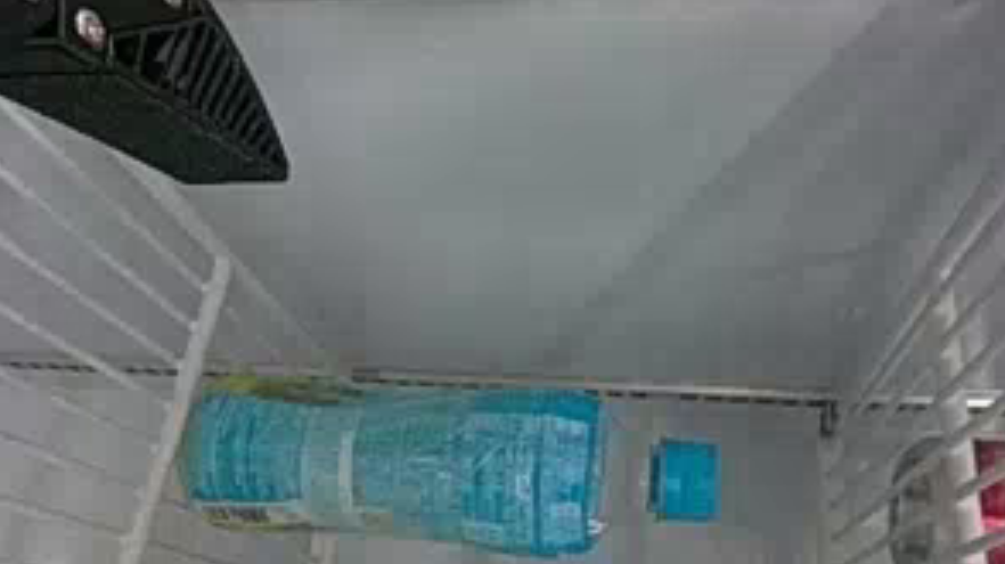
Question: Does the width of the blue cap exceed 10 millimetres? True or false?
Answer: True

Question: Along the viewing direction, how far away is the blue cap?
Answer: 272 millimetres

